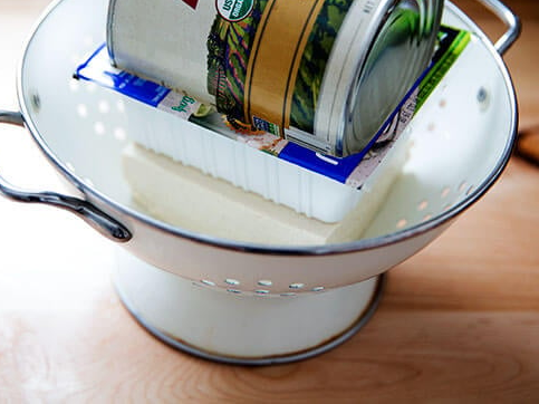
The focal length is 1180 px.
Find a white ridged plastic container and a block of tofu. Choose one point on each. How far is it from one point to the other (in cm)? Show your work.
White ridged plastic container: pixel (253, 164), depth: about 60.1 cm
Block of tofu: pixel (239, 204), depth: about 60.4 cm
Difference in the image plane: about 2.2 cm
Depth difference = 60.4 - 60.1 = 0.3 cm
Straight-line distance = sqrt(difference in the image plane^2 + depth difference^2) = sqrt(2.2^2 + 0.3^2) = 2.2 cm
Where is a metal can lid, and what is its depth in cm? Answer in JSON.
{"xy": [395, 55], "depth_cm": 55.7}
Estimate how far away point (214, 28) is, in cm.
53.6
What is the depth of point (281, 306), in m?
0.594
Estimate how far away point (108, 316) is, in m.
0.619
